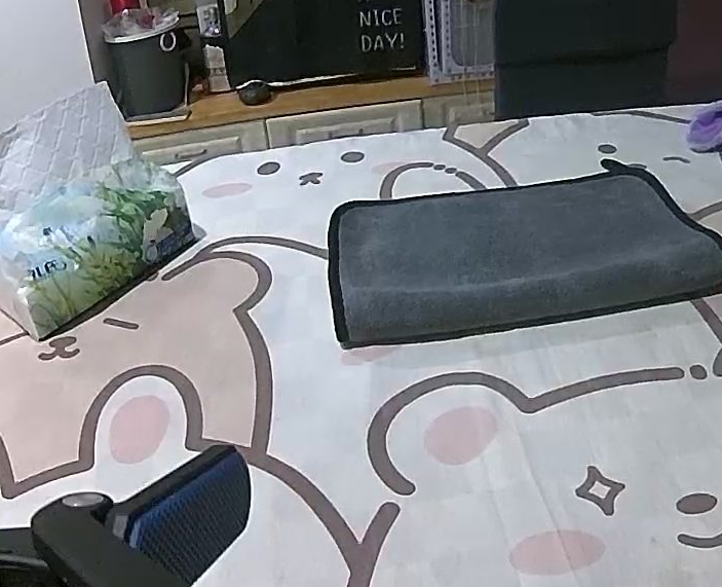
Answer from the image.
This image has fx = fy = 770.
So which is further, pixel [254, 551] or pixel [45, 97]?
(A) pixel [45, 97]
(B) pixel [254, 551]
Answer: A
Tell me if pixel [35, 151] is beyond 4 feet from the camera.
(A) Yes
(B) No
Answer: B
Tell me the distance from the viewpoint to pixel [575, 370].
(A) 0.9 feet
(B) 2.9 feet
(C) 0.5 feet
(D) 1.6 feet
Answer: D
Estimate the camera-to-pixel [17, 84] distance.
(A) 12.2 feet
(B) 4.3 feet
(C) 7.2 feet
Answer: C
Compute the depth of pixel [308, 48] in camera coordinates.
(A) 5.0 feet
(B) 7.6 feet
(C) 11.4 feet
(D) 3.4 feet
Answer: B
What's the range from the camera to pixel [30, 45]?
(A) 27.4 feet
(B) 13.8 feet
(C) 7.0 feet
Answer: C
